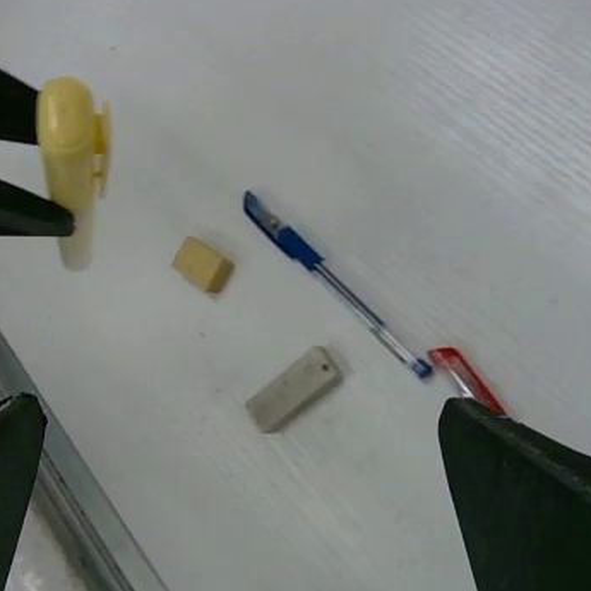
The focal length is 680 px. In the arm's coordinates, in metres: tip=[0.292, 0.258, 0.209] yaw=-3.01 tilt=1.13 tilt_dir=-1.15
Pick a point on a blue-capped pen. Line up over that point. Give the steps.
Blue-capped pen: pixel (290, 242)
Spot straight below the gripper: (465, 428)
Error right in the picture ≈ -0.085 m
Error up in the picture ≈ 0.103 m
Picture right, in the arm's axes = (cos(yaw), sin(yaw)) = (cos(-3.01), sin(-3.01)) = (-0.991, -0.131)
Picture up, in the arm's axes = (-sin(yaw), cos(yaw)) = (0.131, -0.991)
Move = error right * picture right + error up * picture up = -0.085 * (-0.991, -0.131) + 0.103 * (0.131, -0.991) = (0.098, -0.091) m
Goal = tip + move = (0.292, 0.258) + (0.098, -0.091) = (0.390, 0.167) m
Length of the move = sqrt(0.098^2 + (-0.091)^2) = 0.134 m
Lined up before moving (within 0.02 m)? 0.134 >= 0.02, so no
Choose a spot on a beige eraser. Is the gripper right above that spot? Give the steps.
Beige eraser: pixel (199, 262)
Spot straight below the gripper: (465, 428)
Error right in the picture ≈ -0.143 m
Error up in the picture ≈ 0.099 m
Picture right, in the arm's axes = (cos(yaw), sin(yaw)) = (cos(-3.01), sin(-3.01)) = (-0.991, -0.131)
Picture up, in the arm's axes = (-sin(yaw), cos(yaw)) = (0.131, -0.991)
Move = error right * picture right + error up * picture up = -0.143 * (-0.991, -0.131) + 0.099 * (0.131, -0.991) = (0.155, -0.079) m
Goal = tip + move = (0.292, 0.258) + (0.155, -0.079) = (0.447, 0.179) m
Length of the move = sqrt(0.155^2 + (-0.079)^2) = 0.174 m
Lined up (within 0.02 m)? 0.174 >= 0.02, so no
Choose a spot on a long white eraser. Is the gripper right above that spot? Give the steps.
Long white eraser: pixel (314, 374)
Spot straight below the gripper: (465, 428)
Error right in the picture ≈ -0.072 m
Error up in the picture ≈ 0.029 m
Picture right, in the arm's axes = (cos(yaw), sin(yaw)) = (cos(-3.01), sin(-3.01)) = (-0.991, -0.131)
Picture up, in the arm's axes = (-sin(yaw), cos(yaw)) = (0.131, -0.991)
Move = error right * picture right + error up * picture up = -0.072 * (-0.991, -0.131) + 0.029 * (0.131, -0.991) = (0.075, -0.019) m
Goal = tip + move = (0.292, 0.258) + (0.075, -0.019) = (0.367, 0.239) m
Length of the move = sqrt(0.075^2 + (-0.019)^2) = 0.077 m
Lined up (within 0.02 m)? 0.077 >= 0.02, so no
